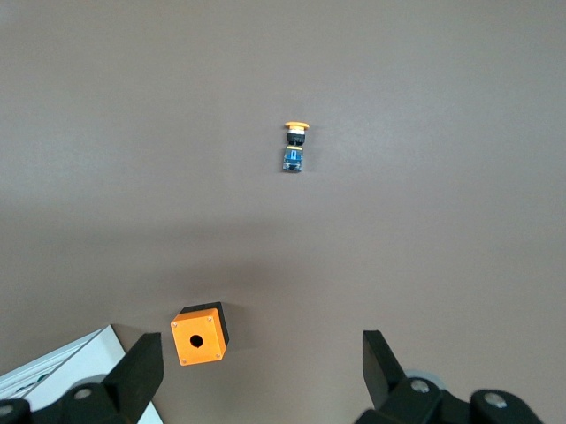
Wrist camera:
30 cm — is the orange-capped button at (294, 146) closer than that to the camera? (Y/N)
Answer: N
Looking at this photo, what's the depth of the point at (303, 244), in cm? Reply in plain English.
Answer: Estimated at 59.1 cm.
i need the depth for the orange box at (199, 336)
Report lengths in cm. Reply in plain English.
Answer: About 56.9 cm.
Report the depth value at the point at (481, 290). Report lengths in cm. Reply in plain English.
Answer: 58.9 cm.
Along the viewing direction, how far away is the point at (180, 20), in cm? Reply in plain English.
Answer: That's 55.5 cm.
